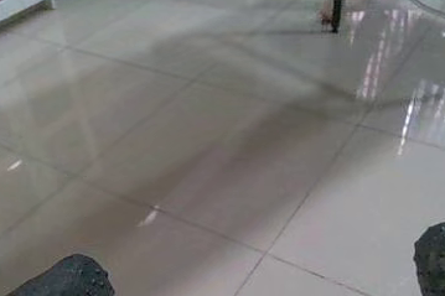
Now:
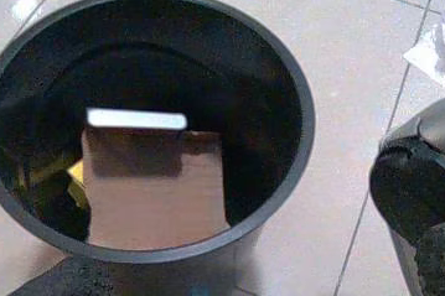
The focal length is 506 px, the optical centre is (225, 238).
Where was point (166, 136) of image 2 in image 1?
out of view
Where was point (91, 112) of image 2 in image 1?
out of view
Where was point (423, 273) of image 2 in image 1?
on the gripper
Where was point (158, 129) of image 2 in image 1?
out of view
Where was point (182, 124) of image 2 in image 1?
out of view
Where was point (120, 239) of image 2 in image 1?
out of view
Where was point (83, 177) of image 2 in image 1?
out of view
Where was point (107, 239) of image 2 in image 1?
out of view
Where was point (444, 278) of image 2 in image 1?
on the gripper
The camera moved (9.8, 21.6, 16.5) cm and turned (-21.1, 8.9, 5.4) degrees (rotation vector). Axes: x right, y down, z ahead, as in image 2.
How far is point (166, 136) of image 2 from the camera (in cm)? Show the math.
In image 1: out of view, so can't triangulate
Estimated depth ≈ 53.5 cm
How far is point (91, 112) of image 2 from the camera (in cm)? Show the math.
In image 1: out of view, so can't triangulate
Estimated depth ≈ 45.9 cm
